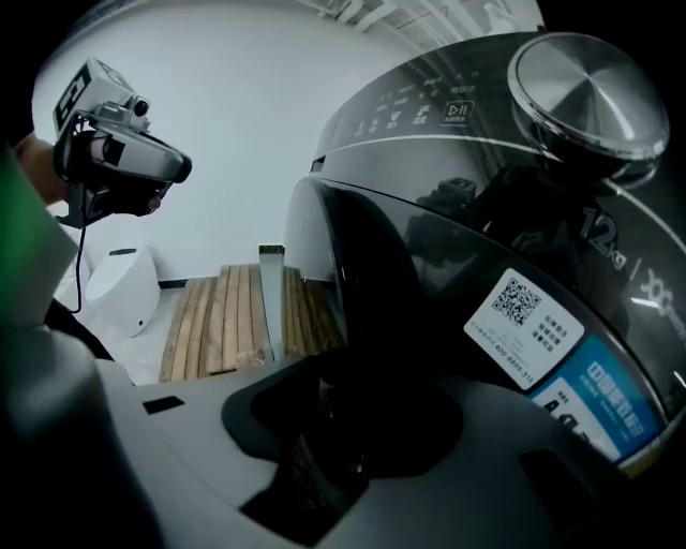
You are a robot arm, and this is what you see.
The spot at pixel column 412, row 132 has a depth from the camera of 3.1 inches.
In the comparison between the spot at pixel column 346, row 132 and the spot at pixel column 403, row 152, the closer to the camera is the spot at pixel column 403, row 152.
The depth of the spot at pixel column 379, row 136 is 4.2 inches.
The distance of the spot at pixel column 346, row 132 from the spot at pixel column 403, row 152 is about 5.1 inches.
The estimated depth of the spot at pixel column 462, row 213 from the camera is 3.0 inches.
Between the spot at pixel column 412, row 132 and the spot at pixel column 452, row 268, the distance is 3.5 inches.
